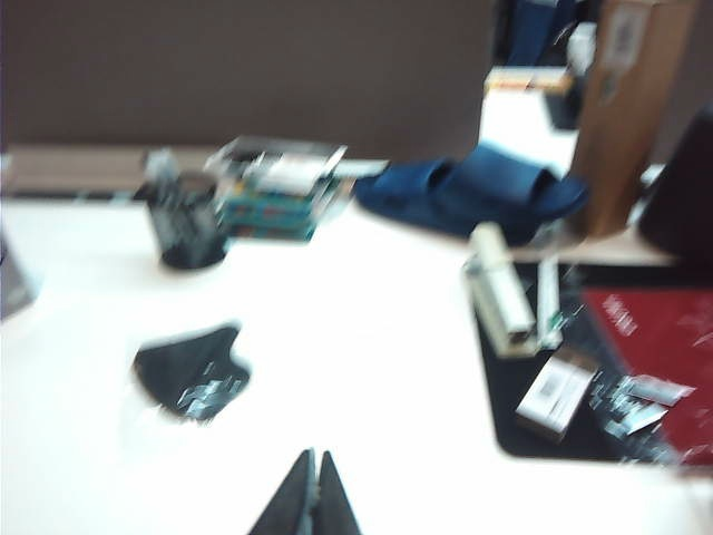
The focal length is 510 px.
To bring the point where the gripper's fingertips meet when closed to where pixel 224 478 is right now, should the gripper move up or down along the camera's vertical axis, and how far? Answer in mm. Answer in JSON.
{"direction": "down", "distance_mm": 126}

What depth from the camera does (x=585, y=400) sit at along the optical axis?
442mm

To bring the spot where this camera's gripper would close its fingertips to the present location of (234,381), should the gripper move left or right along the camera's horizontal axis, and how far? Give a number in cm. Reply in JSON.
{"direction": "left", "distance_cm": 11.0}

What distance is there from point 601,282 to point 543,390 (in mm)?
211

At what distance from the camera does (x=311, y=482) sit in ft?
0.285

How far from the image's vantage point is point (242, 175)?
70.9 cm

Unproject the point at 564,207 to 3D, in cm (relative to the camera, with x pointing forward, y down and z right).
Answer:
(60.3, -6.9, 23.9)

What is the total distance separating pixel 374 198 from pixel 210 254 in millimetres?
245

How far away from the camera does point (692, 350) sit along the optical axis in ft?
1.593

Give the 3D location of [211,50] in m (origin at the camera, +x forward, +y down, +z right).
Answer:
(0.756, -0.319, -0.225)

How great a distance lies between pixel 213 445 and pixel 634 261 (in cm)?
52.7

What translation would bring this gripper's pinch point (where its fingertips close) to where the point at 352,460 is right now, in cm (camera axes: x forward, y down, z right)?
(30.5, 11.6, 0.1)

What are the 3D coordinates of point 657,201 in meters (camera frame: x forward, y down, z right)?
(0.644, -0.082, 0.373)

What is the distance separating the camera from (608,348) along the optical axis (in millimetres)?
491

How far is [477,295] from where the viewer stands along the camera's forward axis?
0.560 m

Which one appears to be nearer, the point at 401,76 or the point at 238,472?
the point at 238,472

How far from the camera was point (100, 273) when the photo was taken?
2.060 ft

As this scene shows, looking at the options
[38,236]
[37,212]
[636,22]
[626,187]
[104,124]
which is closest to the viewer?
[636,22]

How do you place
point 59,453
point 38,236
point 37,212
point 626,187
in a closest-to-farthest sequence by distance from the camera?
point 59,453 < point 626,187 < point 38,236 < point 37,212

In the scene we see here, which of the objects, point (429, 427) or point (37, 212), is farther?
point (37, 212)

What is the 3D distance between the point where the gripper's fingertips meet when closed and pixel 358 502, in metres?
0.307

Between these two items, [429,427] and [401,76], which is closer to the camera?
[429,427]

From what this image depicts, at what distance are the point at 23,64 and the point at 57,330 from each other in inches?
19.84

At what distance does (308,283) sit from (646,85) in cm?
44.3

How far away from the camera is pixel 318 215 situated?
72.4 cm

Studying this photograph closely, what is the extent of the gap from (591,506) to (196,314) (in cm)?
41.3

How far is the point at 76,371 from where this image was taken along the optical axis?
1.599ft
